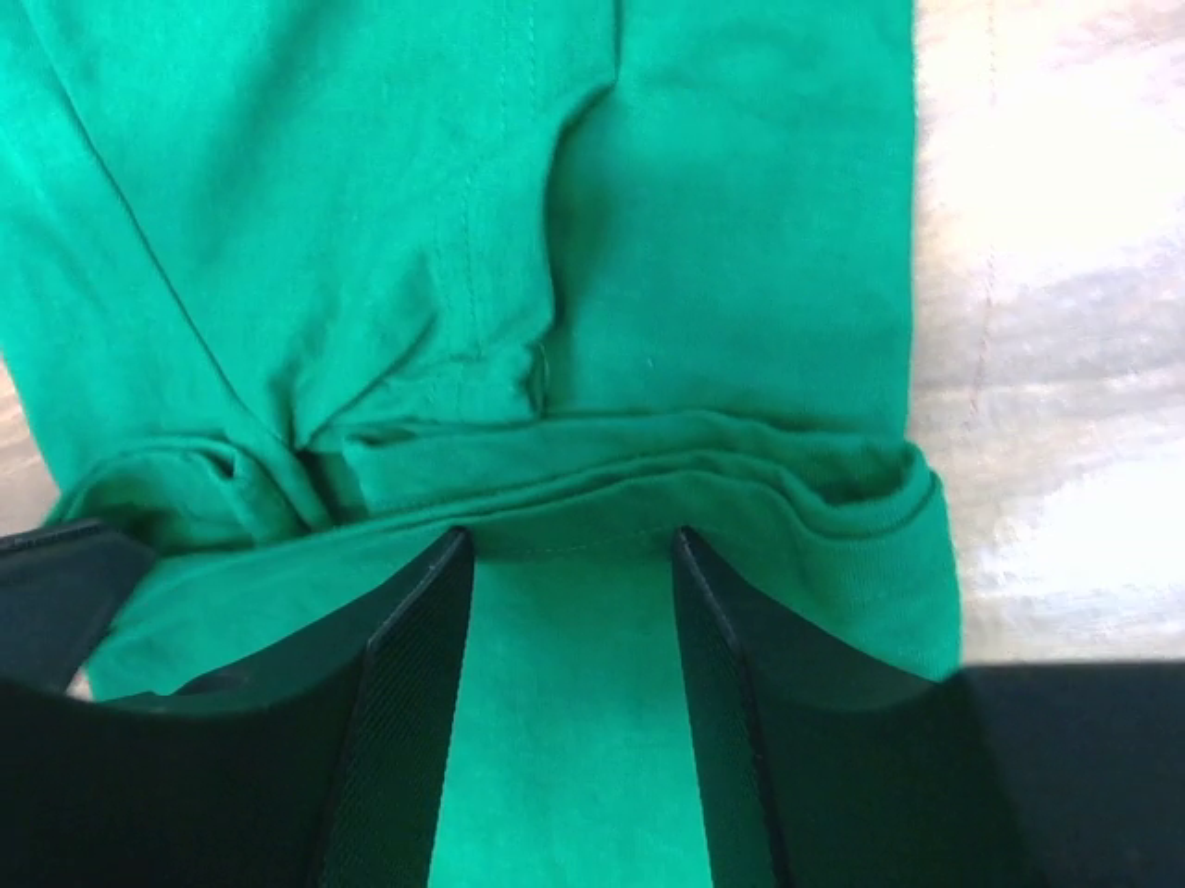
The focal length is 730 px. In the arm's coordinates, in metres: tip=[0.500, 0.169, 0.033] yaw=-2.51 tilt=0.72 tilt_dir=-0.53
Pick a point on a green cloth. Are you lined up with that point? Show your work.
Green cloth: at (367, 276)
Spot straight below the gripper: (572, 540)
Gap right in the picture ≈ -0.045 m
Gap up in the picture ≈ 0.054 m
Picture right, in the arm's axes = (cos(yaw), sin(yaw)) = (cos(-2.51), sin(-2.51)) = (-0.807, -0.590)
Picture up, in the arm's axes = (-sin(yaw), cos(yaw)) = (0.590, -0.807)
Move = gap right × picture right + gap up × picture up = -0.045 × (-0.807, -0.590) + 0.054 × (0.590, -0.807) = (0.068, -0.017) m
New position = tip + move = (0.500, 0.169) + (0.068, -0.017) = (0.568, 0.152) m
Length of the move = √(0.068² + (-0.017)²) = 0.070 m
Lined up (within 0.02 m)? 0.070 ≥ 0.02, so no
